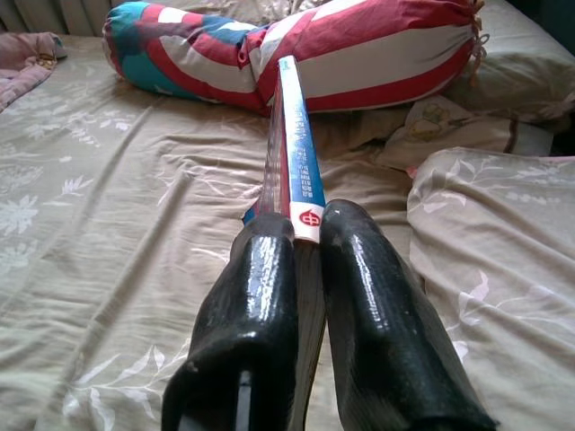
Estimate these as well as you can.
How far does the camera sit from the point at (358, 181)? It's 65.6 cm away.
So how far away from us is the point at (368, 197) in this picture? Maybe 62.2 cm.
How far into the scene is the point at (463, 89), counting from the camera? Roughly 65.9 cm.
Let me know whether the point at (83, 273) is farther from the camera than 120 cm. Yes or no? No.
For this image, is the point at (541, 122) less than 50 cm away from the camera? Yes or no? No.
